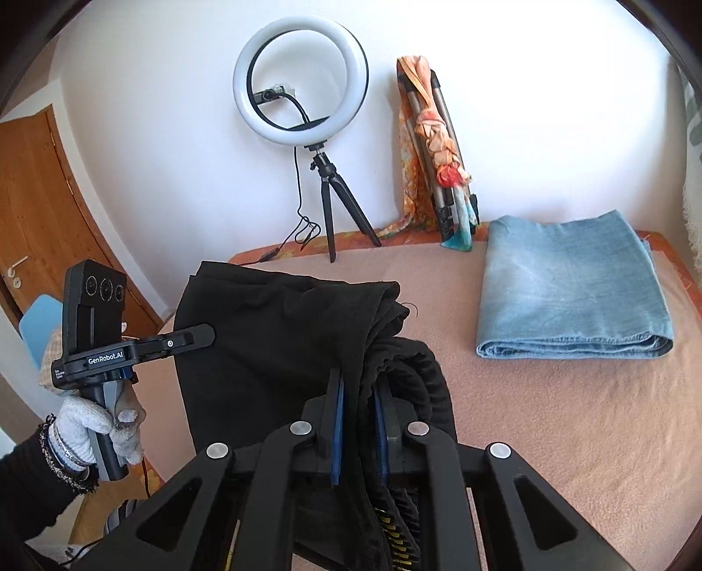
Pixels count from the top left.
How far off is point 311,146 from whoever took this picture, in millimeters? Approximately 408 millimeters.
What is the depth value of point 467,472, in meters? Approximately 0.063 meters.
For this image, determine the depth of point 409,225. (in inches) Approximately 20.0 inches.
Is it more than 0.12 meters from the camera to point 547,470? Yep.
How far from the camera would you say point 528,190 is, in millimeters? Approximately 388 millimeters.
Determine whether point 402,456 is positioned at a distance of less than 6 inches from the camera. Yep.
